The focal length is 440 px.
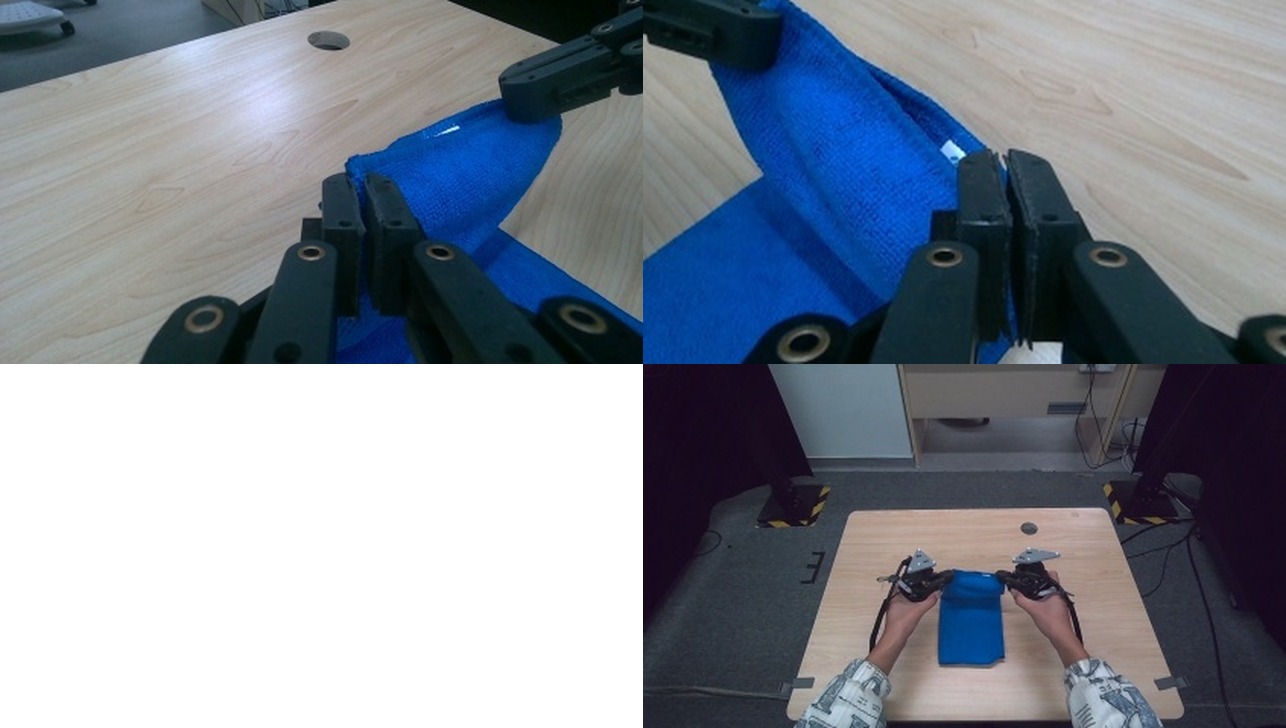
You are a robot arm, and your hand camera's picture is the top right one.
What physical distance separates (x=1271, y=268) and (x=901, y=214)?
6.49 inches

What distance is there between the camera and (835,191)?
13.3cm

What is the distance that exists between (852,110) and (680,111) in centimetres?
20.2

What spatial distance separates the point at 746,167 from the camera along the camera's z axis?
0.24 metres

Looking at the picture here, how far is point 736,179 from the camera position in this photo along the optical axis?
23.6 centimetres

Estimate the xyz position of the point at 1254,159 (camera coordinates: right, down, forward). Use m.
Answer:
(0.143, -0.011, 0.214)

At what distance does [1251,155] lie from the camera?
0.22 metres

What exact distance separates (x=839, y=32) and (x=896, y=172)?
0.23 meters

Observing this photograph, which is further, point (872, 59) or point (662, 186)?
point (872, 59)

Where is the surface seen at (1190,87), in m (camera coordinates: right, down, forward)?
(0.129, -0.054, 0.246)

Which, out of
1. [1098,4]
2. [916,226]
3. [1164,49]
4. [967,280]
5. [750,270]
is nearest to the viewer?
[967,280]

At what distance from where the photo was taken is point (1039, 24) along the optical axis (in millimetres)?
292

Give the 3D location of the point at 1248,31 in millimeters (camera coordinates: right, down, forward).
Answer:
(179, -95, 269)

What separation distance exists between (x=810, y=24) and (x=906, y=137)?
0.199ft

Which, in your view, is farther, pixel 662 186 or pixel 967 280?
pixel 662 186

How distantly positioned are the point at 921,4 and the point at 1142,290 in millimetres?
302

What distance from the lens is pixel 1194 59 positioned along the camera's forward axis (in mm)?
259

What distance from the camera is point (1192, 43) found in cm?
26.7

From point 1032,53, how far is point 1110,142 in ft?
0.28

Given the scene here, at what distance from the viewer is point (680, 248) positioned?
207 millimetres

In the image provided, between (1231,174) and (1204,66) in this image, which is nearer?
(1231,174)

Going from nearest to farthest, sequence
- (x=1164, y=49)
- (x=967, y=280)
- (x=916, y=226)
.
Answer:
(x=967, y=280) → (x=916, y=226) → (x=1164, y=49)

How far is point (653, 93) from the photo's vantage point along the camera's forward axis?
287mm
